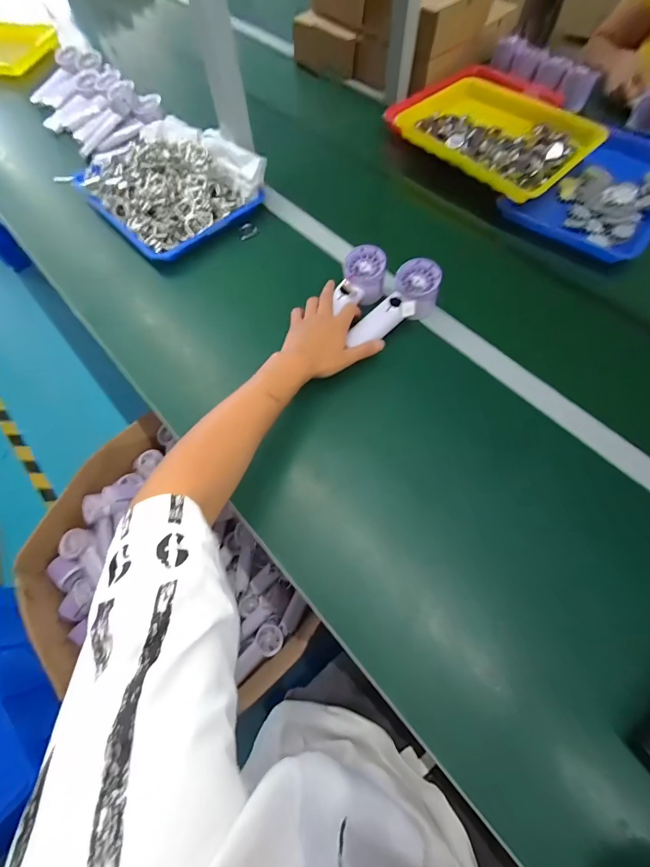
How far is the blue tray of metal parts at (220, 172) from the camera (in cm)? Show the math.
Endpoints: (119, 233), (247, 150)
True span ~ 28.1 cm
Apparent span = sqrt((247 - 119)**2 + (233 - 150)**2) = 153 px
Focal length ~ 350 px
Depth = focal length * true span / apparent span = 350 * 28.1 / 153 = 64.3 cm
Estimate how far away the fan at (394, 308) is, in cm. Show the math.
Endpoints: (424, 257), (353, 347)
True span ~ 17.5 cm
Apparent span = sqrt((424 - 353)**2 + (347 - 257)**2) = 115 px
Depth = focal length * true span / apparent span = 350 * 17.5 / 115 = 53.3 cm
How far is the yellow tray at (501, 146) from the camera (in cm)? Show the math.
Endpoints: (384, 115), (606, 136)
True span ~ 43.0 cm
Apparent span = sqrt((606 - 384)**2 + (136 - 115)**2) = 223 px
Depth = focal length * true span / apparent span = 350 * 43.0 / 223 = 67.5 cm
